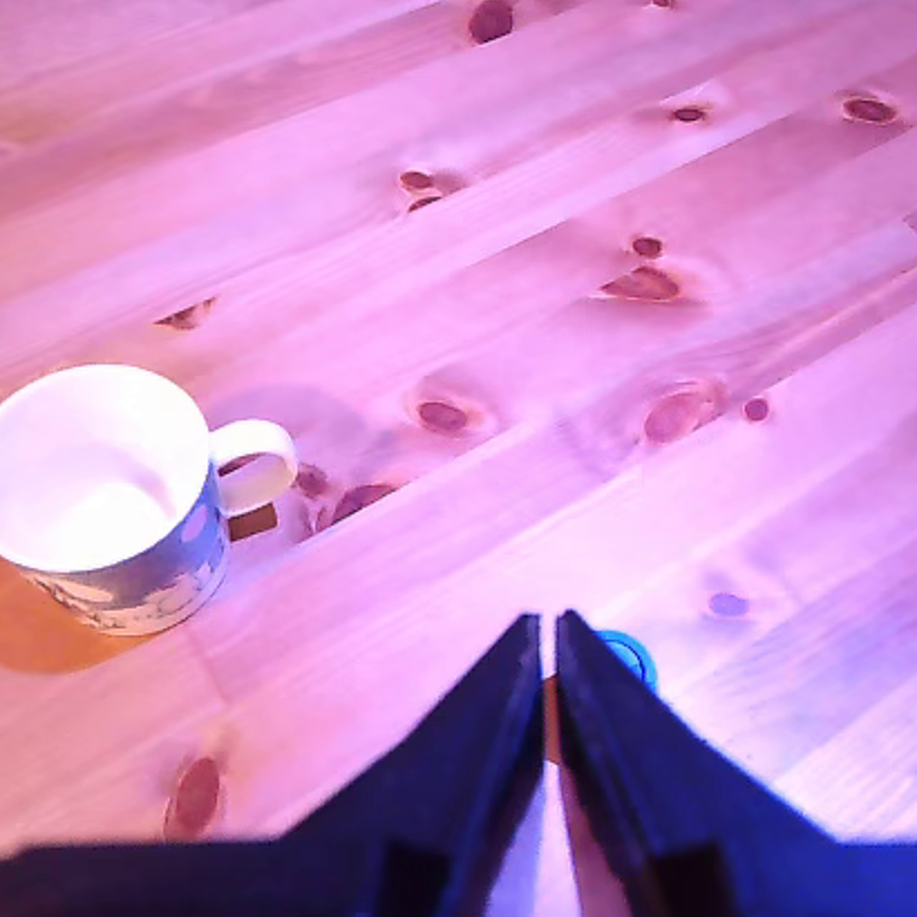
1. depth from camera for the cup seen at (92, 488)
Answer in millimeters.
422
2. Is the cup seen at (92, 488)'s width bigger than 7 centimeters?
yes
